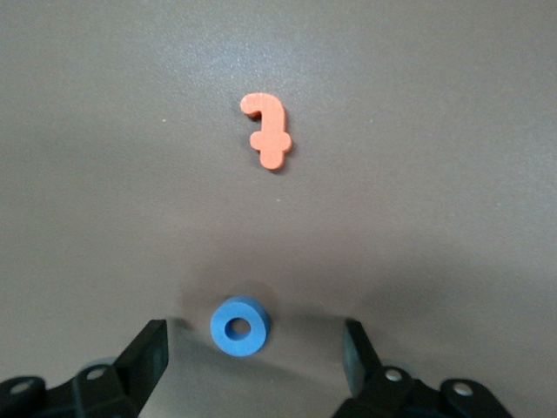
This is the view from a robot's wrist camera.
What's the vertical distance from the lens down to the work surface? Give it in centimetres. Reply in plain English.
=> The camera is at 14 centimeters.
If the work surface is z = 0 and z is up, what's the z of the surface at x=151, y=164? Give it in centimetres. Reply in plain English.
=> Its height is 0 centimeters.
